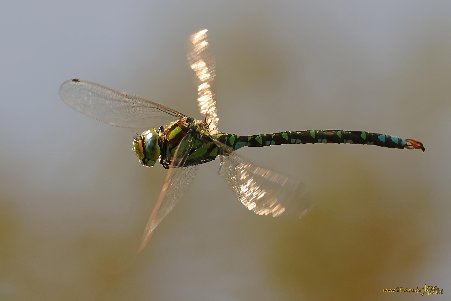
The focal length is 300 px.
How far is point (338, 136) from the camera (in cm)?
8.0
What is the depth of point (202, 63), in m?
0.08
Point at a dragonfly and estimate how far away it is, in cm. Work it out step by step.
Location: (208, 143)
Edge pixels: (64, 102), (421, 148)
Apparent span = √((421 - 64)² + (148 - 102)²) = 360 px
True span ≈ 8.7 cm
Depth = focal length × true span / apparent span = 300 × 8.7 / 360 = 7.2 cm
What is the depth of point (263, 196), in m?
0.07
